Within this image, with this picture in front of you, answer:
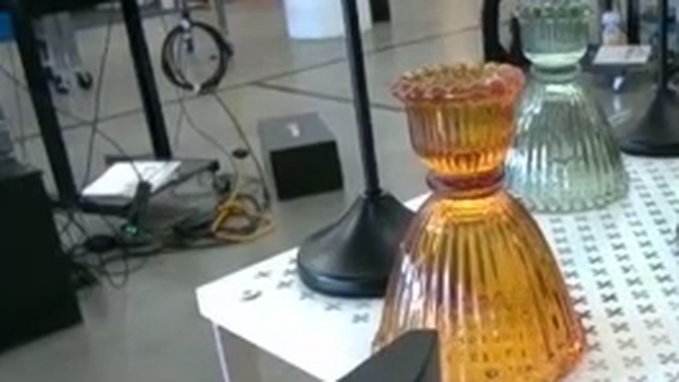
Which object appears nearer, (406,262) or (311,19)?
(406,262)

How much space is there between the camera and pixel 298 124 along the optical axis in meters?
3.672

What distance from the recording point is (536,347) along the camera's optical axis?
0.248 meters

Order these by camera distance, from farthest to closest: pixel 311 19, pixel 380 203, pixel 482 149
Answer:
pixel 311 19 → pixel 380 203 → pixel 482 149

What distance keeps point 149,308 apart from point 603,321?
2494 mm

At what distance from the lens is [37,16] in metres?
3.123

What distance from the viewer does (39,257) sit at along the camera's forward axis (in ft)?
8.366

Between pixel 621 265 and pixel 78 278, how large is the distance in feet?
8.999

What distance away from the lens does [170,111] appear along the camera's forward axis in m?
4.109

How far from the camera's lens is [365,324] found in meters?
0.314

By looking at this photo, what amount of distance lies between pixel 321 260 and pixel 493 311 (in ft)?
0.354

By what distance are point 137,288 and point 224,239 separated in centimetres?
40.4

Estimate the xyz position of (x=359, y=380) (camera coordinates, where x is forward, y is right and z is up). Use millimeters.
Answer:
(90, 2, -20)

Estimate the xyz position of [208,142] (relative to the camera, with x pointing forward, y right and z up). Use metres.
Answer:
(3.878, -0.553, 0.211)

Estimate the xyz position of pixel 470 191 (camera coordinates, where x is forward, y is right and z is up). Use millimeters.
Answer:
(251, 40, 0)

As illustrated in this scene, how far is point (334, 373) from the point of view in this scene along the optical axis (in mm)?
291

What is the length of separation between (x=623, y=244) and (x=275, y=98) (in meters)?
4.304

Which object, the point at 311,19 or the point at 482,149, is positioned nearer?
the point at 482,149

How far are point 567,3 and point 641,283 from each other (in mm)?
138

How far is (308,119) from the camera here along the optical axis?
145.27 inches

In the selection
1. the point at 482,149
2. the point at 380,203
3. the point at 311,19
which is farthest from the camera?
the point at 311,19

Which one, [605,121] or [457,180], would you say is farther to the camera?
[605,121]

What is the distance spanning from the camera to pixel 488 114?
24.0 centimetres
